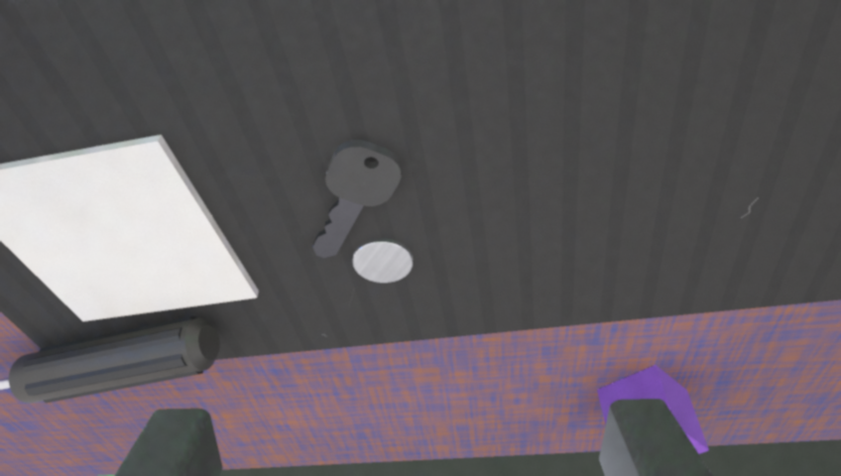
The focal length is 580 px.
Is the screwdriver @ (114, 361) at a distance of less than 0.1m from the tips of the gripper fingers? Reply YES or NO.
NO
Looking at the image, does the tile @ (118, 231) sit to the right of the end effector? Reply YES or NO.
NO
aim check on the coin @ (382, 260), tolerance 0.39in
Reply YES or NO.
NO
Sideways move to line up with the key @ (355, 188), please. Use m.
0.015m to the left, roughly.
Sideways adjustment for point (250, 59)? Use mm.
Just about 37mm to the left.
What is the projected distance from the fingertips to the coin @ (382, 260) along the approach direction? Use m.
Estimated 0.093m.
